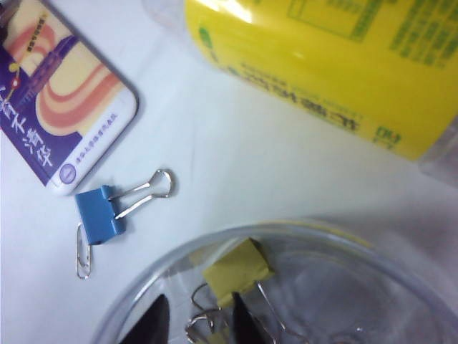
Q: Given the gripper's current pointing direction, how far ahead of the fingertips is the yellow clip at column 236, row 271 in cm?
A: 2.7 centimetres
Q: Is the gripper's aim off the yellow clip at column 236, row 271 by no more than 4 centimetres?
A: yes
